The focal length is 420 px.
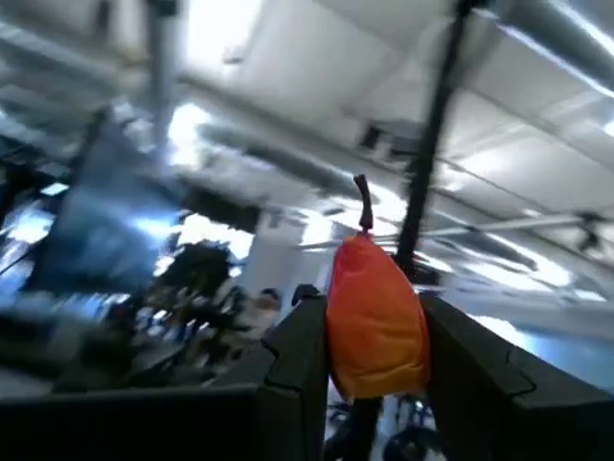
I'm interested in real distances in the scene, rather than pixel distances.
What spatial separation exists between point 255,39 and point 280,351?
309.0 cm

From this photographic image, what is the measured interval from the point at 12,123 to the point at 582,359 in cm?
630.0

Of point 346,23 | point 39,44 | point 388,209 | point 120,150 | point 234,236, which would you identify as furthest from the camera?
point 234,236

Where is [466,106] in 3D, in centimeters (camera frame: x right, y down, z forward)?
(113.7, -88.1, 288.2)

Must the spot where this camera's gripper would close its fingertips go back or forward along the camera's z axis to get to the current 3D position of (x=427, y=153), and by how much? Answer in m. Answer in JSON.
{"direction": "forward", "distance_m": 0.589}

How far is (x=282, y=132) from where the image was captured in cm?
380.0

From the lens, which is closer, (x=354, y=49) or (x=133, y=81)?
(x=354, y=49)

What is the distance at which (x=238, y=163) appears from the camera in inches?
170.88

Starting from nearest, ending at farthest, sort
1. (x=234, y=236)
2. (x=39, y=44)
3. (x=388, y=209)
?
(x=39, y=44) < (x=388, y=209) < (x=234, y=236)

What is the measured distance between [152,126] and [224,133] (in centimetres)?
66.7

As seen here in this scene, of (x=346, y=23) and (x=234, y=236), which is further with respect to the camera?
(x=234, y=236)

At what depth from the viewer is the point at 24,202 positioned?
3.247ft

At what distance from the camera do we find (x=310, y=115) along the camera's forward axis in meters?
3.57

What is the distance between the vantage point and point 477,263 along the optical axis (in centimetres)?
478.1

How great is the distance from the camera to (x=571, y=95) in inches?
96.44

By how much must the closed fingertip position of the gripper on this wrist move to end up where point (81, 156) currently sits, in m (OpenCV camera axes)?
(-0.494, -0.176, 0.798)

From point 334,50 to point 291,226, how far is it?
102.55 inches

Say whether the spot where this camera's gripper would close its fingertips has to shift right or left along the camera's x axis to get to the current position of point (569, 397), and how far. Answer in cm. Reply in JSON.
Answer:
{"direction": "right", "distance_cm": 1.8}

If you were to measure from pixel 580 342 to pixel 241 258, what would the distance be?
3.90 m

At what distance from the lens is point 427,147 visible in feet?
2.29

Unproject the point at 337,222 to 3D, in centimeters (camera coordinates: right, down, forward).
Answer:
(36.9, -10.0, 499.4)

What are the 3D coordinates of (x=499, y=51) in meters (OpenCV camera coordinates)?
(1.135, -1.053, 2.362)

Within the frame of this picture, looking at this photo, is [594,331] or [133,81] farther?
[594,331]

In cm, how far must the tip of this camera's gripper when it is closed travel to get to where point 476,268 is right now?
522.1

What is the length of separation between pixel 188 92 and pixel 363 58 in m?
1.64

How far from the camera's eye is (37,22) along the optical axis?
10.201 ft

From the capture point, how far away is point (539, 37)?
1.99 meters
